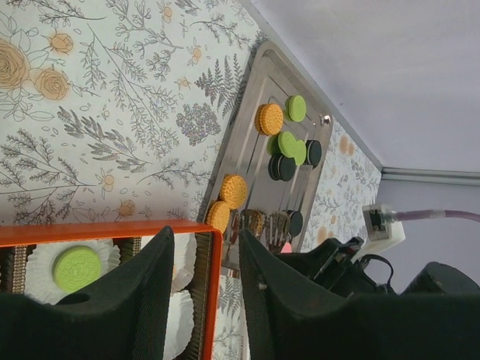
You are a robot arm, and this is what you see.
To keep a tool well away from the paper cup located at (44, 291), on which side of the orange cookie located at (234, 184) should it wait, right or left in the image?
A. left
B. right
B.
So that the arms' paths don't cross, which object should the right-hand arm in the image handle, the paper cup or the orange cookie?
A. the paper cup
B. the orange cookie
B.
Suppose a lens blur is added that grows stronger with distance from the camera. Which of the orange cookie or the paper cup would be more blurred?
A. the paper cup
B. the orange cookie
B.
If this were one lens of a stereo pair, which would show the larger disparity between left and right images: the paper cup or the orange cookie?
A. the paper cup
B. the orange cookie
A.
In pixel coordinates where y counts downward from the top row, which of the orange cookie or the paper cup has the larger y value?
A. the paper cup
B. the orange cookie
A.
